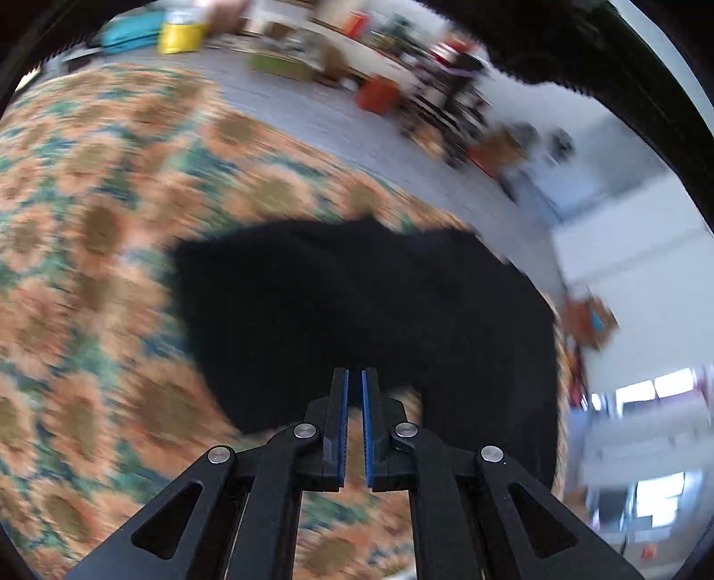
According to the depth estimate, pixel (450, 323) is 0.3 metres from the camera.
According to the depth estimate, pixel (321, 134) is 1.3 metres from the camera.
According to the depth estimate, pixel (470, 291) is 0.4 metres from the camera.
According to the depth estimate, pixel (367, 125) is 1.6 metres from the camera.
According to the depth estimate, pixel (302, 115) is 1.3 metres from the camera.
